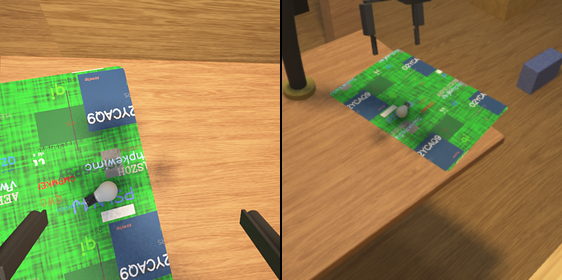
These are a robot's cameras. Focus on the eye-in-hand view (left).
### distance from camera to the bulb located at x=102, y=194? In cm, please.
~30.1 cm

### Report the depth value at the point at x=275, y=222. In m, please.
~0.366 m

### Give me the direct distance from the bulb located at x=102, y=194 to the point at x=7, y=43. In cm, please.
~136.4 cm

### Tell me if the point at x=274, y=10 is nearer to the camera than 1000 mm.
Yes

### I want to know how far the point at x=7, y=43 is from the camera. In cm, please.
~123.2 cm

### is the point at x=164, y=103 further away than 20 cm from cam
Yes

